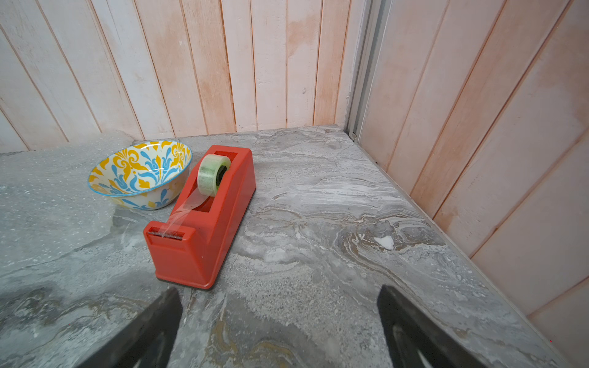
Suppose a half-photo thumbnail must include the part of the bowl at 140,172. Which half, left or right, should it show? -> left
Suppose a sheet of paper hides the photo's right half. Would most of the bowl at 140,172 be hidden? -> no
